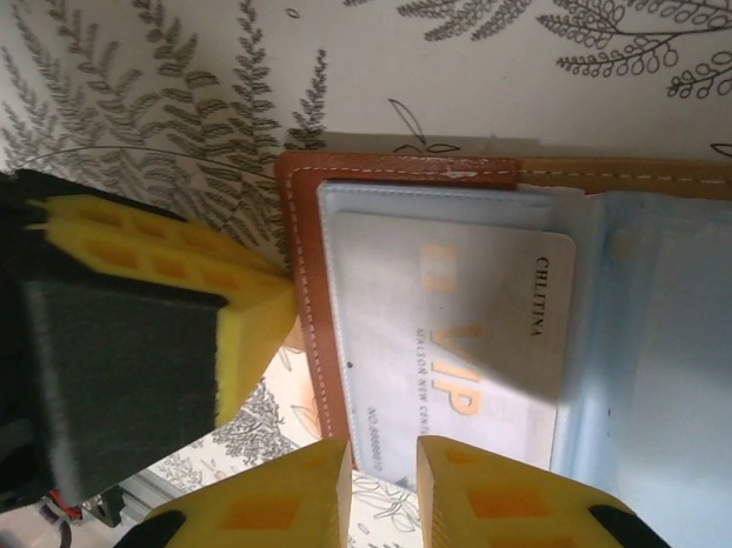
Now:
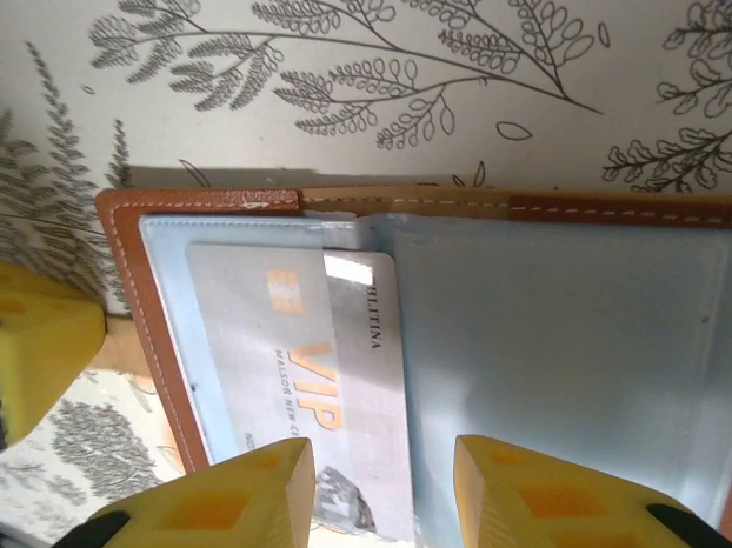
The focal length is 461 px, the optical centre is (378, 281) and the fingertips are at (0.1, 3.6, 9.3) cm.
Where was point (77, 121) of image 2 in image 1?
[270, 50]
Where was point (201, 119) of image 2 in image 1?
[429, 51]
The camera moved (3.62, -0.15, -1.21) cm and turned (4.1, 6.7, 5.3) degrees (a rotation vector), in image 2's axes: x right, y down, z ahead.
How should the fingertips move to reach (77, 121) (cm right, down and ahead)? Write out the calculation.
In image 1: (270, 50)
Lens distortion: small
Corrected for the turn = (270, 50) rotated by (-4.1, -6.7, -5.3) degrees = (196, 96)
Disparity in x = 196 - 77 = 119 px
Pixels from centre = 196 - 378 = -182 px
Depth = (focal length * move right - pixels from centre * move ahead) / disparity = (461 * 3.62 - (-182) * (-1.21)) / 119 = (1668.82 - 220.22) / 119 = 1448.6 / 119 = 12.2 cm
Right of the camera = (x - centre x) * depth / focal length = (77 - 378) * 12.2 / 461 = -8.0 cm
Down from the camera = (y - centre y) * depth / focal length = (121 - 281) * 12.2 / 461 = -4.2 cm
Offset = (right, down, depth) - fingertips = (-8.0, -4.2, 12.2) - (0.1, 3.6, 9.3) = (-8.1, -7.8, 2.9) cm
Would closing now pinch that exact spot? no
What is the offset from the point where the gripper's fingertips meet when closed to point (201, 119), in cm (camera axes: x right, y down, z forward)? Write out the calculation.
In image 1: (429, 51)
Lens distortion: small
Corrected for the turn = (429, 51) rotated by (-4.1, -6.7, -5.3) degrees = (355, 90)
Disparity in x = 355 - 201 = 154 px
Pixels from centre = 355 - 378 = -23 px
Depth = (focal length * move right - pixels from centre * move ahead) / disparity = (461 * 3.62 - (-23) * (-1.21)) / 154 = (1668.82 - 27.83) / 154 = 1640.99 / 154 = 10.7 cm
Right of the camera = (x - centre x) * depth / focal length = (201 - 378) * 10.7 / 461 = -4.1 cm
Down from the camera = (y - centre y) * depth / focal length = (119 - 281) * 10.7 / 461 = -3.8 cm
Offset = (right, down, depth) - fingertips = (-4.1, -3.8, 10.7) - (0.1, 3.6, 9.3) = (-4.2, -7.4, 1.4) cm
Would closing now pinch that exact spot? no
